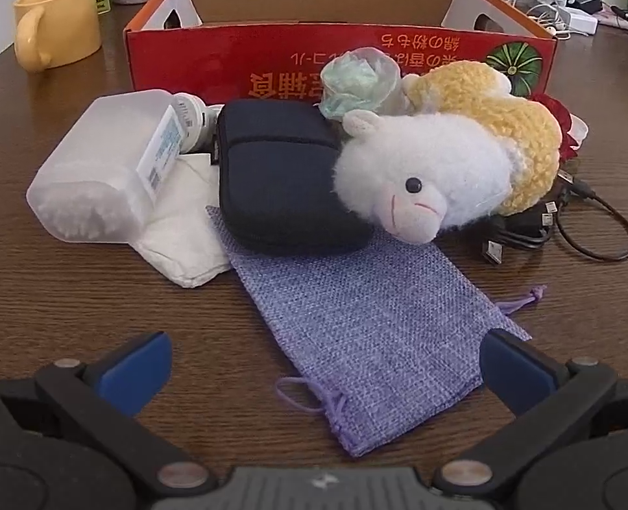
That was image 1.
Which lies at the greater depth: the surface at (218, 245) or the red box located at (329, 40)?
the red box located at (329, 40)
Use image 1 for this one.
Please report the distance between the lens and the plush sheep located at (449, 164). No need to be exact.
~198 mm
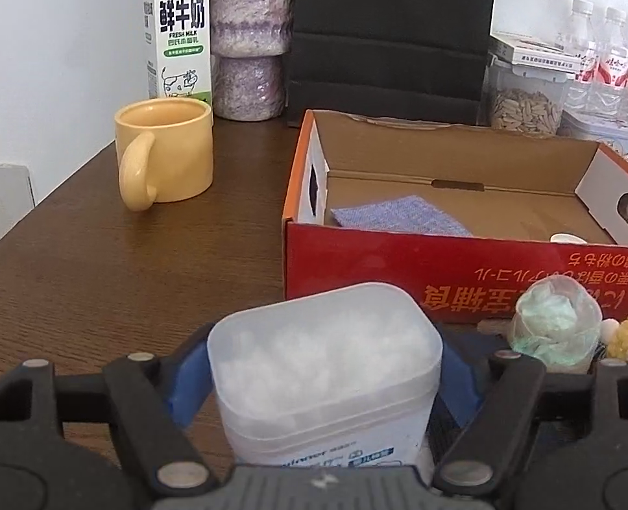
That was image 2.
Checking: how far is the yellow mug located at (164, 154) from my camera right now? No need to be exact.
~414 mm
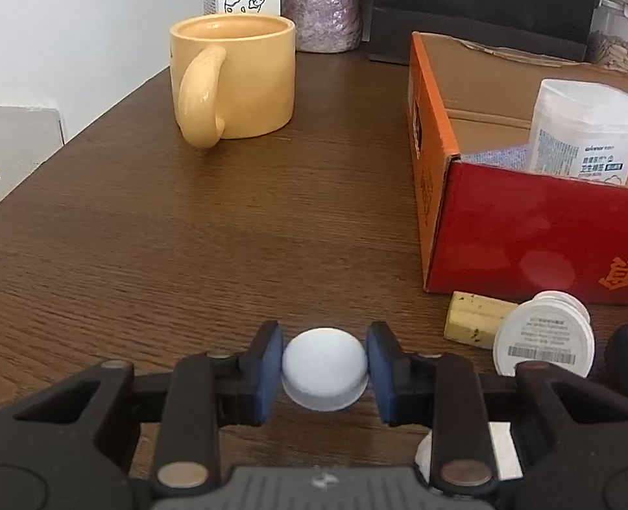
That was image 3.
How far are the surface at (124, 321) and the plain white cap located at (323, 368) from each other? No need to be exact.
~116 mm
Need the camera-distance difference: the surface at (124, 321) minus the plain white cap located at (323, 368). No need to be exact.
~77 mm
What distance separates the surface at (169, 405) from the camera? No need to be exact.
~81 mm
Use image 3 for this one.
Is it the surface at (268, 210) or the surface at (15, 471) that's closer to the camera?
the surface at (15, 471)
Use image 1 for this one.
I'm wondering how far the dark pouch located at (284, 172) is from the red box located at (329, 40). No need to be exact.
~136 mm
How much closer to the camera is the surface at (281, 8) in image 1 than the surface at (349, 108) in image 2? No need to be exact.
124 mm
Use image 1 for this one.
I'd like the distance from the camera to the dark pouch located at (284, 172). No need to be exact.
~234 mm
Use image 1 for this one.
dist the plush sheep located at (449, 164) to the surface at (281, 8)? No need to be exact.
~398 mm
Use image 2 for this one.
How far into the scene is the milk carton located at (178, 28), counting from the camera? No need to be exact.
~534 mm
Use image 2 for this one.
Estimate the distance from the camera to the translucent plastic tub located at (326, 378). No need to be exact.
~118 mm
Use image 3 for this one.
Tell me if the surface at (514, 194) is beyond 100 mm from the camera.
yes
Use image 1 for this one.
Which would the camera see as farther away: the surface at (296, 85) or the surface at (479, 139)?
the surface at (296, 85)
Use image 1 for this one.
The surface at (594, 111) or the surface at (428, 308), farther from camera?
the surface at (594, 111)
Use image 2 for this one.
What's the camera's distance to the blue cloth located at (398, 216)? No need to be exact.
~425 mm
